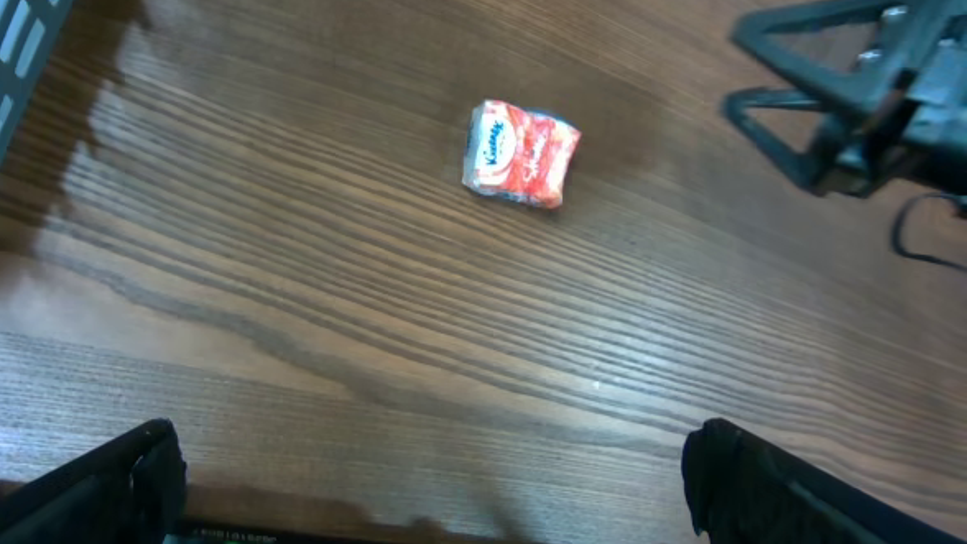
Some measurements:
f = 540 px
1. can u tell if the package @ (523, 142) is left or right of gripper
Right
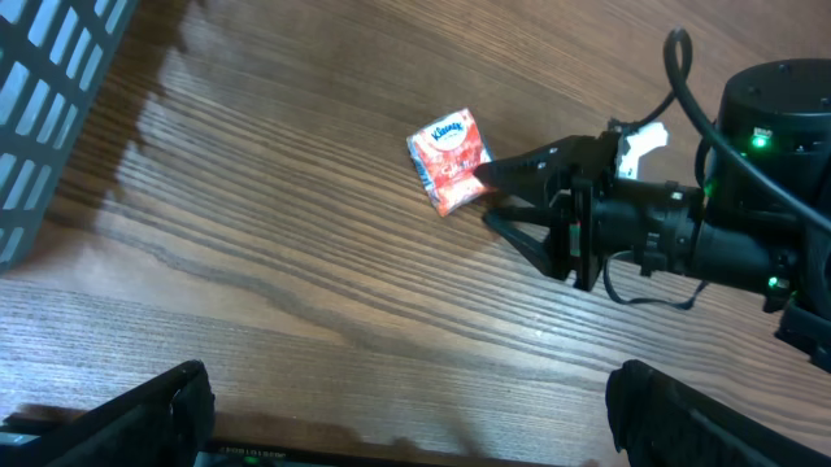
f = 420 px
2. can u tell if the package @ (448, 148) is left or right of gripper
Right
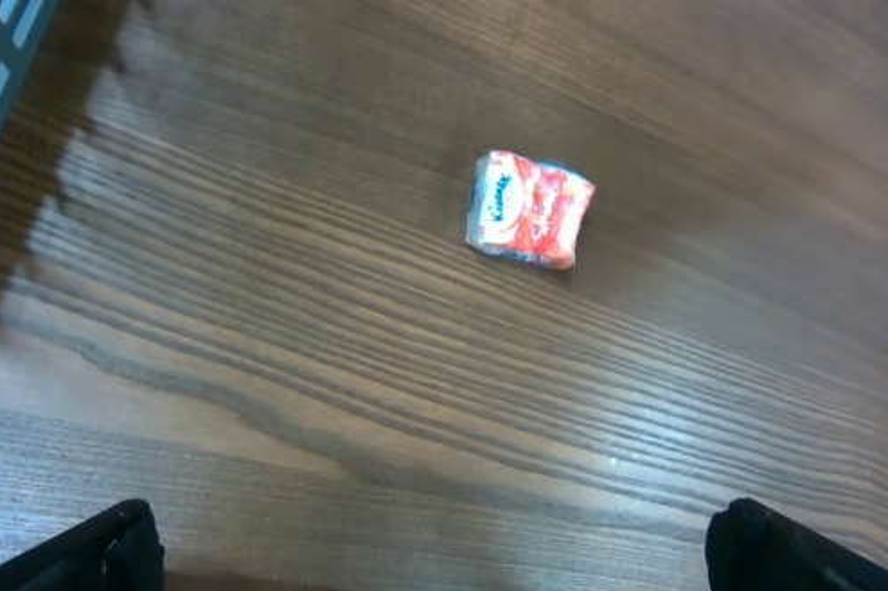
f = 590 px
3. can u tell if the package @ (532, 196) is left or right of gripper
Right
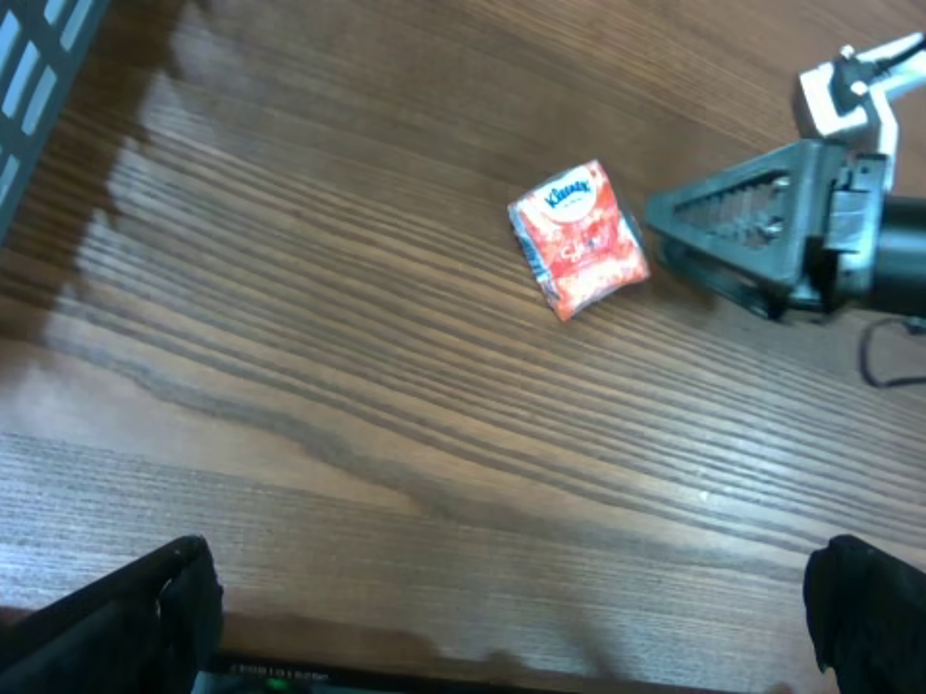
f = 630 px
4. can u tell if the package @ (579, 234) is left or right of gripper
Right
